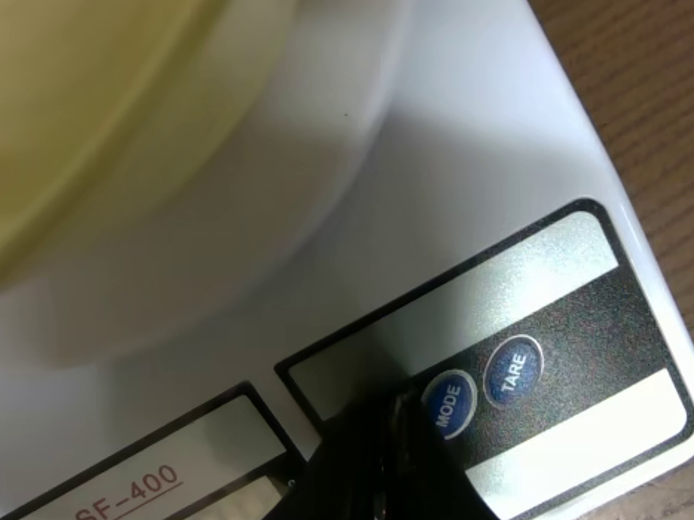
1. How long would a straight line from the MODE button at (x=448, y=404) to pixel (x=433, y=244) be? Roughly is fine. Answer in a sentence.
That's roughly 0.03m.
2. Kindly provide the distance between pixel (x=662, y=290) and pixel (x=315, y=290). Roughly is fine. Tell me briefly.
Somewhere around 0.07m.
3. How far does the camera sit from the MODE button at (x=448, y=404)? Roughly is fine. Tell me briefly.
0.09m from the camera.
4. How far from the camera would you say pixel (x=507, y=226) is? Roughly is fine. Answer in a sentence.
That's 0.09m.
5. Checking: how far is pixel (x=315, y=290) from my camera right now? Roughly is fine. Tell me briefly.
Roughly 0.09m.
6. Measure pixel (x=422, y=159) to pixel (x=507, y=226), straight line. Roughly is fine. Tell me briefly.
~0.02m
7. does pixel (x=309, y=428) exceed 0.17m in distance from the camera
no
